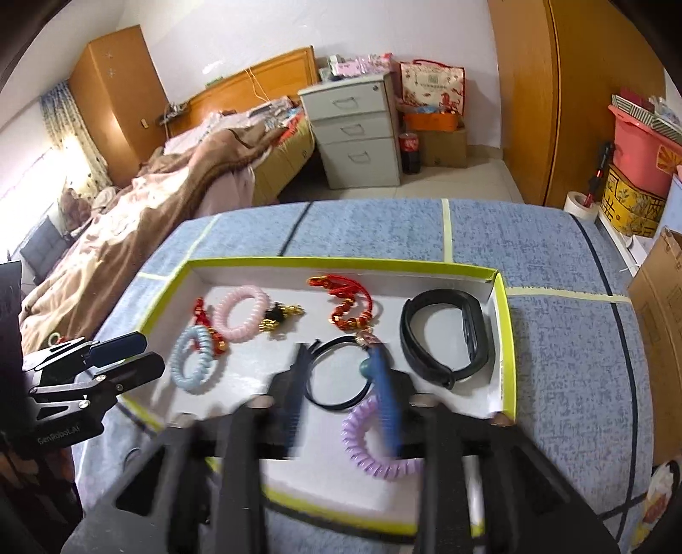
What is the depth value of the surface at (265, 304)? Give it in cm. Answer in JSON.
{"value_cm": 21.0}
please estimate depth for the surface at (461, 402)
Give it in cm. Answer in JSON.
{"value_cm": 12.9}
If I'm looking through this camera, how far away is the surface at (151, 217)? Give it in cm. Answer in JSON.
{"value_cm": 63.4}
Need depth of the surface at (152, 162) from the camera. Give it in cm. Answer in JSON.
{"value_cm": 148.0}
